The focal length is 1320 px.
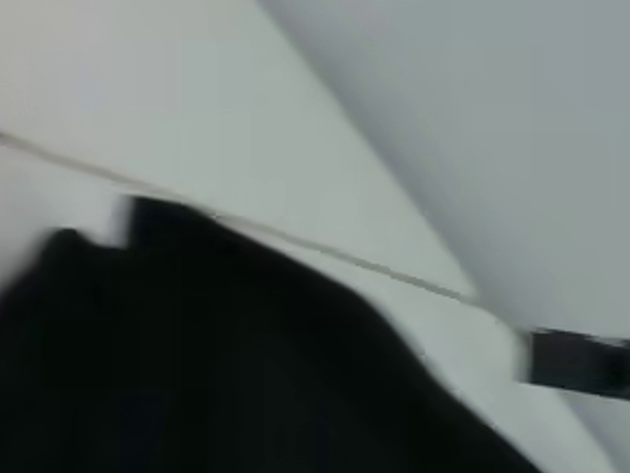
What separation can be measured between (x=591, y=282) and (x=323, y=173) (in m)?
0.213

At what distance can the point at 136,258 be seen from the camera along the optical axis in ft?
1.435

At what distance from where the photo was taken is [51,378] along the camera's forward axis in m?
0.358

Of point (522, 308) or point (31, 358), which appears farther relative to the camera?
point (522, 308)

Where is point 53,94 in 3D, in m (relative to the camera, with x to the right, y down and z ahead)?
(-0.104, -0.057, 0.535)

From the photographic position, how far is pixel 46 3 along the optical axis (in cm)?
60.5

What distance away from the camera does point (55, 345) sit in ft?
1.220

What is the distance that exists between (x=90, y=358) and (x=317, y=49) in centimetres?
63.7

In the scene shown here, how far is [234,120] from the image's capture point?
2.325 feet

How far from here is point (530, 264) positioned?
0.894 metres

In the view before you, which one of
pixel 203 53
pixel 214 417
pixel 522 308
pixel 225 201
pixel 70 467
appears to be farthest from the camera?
pixel 522 308

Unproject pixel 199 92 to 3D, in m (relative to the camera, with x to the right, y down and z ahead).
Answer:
(-0.060, -0.075, 0.697)

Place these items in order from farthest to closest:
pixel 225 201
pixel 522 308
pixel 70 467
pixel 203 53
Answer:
pixel 522 308 > pixel 203 53 > pixel 225 201 > pixel 70 467

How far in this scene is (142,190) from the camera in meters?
0.536

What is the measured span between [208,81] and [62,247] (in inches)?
12.53

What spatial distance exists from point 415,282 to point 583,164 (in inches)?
7.19

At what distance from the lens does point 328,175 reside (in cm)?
78.5

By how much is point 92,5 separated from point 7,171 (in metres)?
0.226

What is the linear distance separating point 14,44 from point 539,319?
1.510ft

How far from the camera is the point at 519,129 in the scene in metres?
0.908

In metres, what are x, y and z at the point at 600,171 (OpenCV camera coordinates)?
(0.191, -0.044, 0.879)

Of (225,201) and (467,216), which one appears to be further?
(467,216)
